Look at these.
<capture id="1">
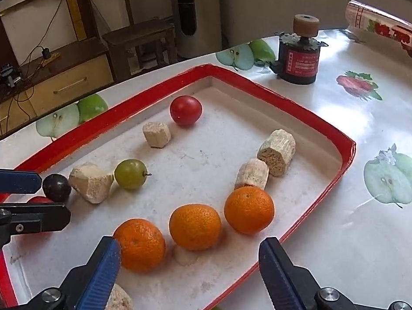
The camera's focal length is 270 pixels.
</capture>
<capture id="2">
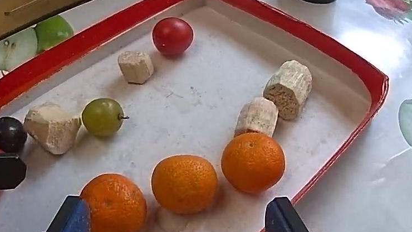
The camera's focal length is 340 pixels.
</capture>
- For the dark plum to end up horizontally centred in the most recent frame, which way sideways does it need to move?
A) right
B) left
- A) right
